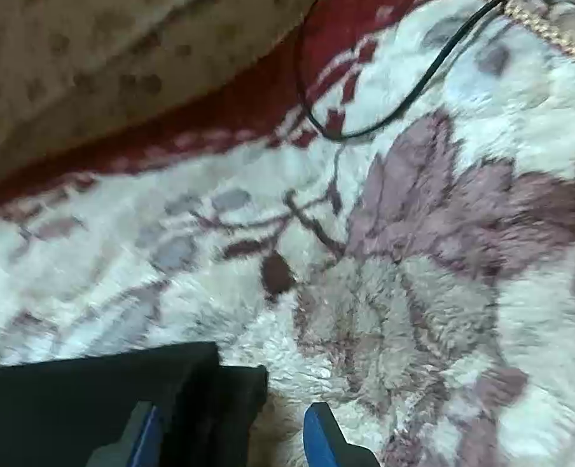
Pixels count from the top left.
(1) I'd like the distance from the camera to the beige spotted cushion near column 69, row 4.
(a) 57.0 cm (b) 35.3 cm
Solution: b
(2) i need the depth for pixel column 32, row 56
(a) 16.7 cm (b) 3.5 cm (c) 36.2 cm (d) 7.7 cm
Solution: c
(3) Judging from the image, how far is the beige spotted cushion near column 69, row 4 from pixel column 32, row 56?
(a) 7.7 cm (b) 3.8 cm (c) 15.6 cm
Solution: a
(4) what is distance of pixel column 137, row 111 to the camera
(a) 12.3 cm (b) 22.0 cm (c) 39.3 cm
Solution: c
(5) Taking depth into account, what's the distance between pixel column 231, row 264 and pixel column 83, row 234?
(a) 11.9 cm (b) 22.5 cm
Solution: a
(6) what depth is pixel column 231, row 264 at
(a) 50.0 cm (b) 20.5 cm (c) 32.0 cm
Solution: b
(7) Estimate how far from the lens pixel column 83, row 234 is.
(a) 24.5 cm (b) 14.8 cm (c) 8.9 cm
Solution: a
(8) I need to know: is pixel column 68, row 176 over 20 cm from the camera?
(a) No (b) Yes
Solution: b
